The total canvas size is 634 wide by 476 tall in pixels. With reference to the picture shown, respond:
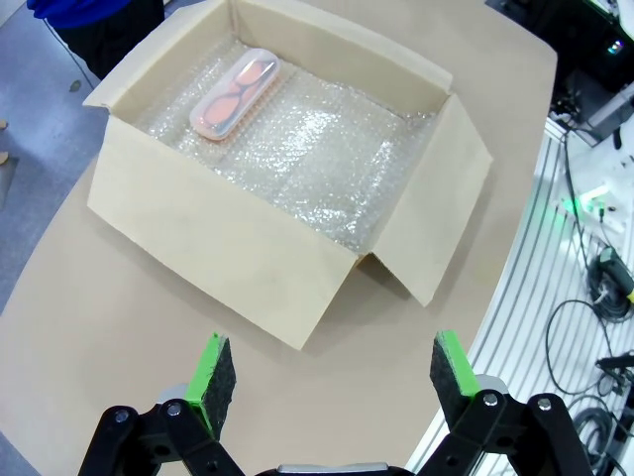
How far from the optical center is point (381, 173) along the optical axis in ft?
1.519

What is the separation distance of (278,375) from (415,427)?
0.604 ft

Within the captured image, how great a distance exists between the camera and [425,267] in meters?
0.389

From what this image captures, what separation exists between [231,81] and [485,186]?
1.322ft

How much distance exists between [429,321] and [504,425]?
13.87 inches

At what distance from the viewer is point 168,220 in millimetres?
384

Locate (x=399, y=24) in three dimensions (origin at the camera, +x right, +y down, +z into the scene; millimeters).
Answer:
(154, -405, 568)

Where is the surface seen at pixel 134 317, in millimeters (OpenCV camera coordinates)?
(-229, 93, 405)

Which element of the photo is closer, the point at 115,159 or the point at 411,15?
the point at 115,159

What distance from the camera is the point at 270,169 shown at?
0.461 meters

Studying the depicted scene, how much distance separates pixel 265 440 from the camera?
38.2cm

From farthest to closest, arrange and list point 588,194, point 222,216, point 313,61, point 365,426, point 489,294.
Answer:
1. point 588,194
2. point 313,61
3. point 489,294
4. point 365,426
5. point 222,216

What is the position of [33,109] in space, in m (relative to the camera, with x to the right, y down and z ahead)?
(-1.635, -0.771, 1.503)

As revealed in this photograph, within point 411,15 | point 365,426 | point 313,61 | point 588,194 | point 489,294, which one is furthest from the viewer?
point 588,194

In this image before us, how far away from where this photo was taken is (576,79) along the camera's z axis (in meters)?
1.726

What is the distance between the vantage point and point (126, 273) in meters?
0.418

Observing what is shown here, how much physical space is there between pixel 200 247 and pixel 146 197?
0.091m

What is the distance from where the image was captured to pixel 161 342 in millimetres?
401

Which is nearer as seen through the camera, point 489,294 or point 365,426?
point 365,426

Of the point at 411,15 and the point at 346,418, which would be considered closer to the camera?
the point at 346,418

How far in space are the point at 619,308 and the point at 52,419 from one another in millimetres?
1074

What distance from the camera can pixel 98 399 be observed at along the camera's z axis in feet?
1.223

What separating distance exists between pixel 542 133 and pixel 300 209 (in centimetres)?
45.9
